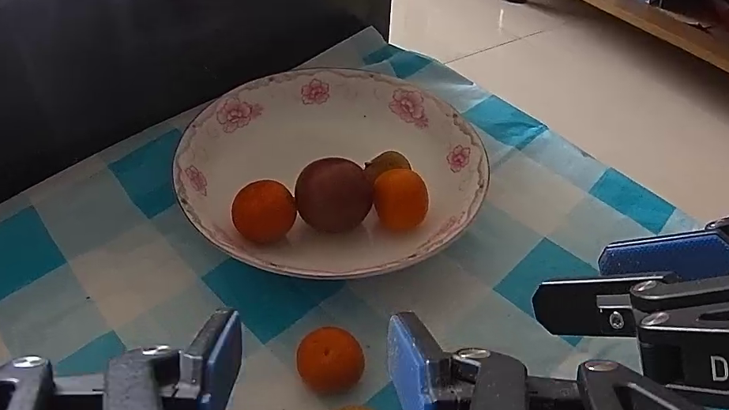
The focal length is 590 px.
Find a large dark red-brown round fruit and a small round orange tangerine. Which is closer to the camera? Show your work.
Large dark red-brown round fruit: pixel (333, 193), depth ≈ 30.6 cm
Small round orange tangerine: pixel (329, 358), depth ≈ 25.6 cm
Compare the depths: 25.6 < 30.6
Closer to the camera: small round orange tangerine
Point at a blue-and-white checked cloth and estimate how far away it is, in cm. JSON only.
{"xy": [10, 270], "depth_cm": 31.1}
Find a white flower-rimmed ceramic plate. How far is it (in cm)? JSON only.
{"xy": [231, 111], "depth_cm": 38.1}
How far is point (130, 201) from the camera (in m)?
0.35
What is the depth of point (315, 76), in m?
0.40
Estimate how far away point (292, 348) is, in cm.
28.5
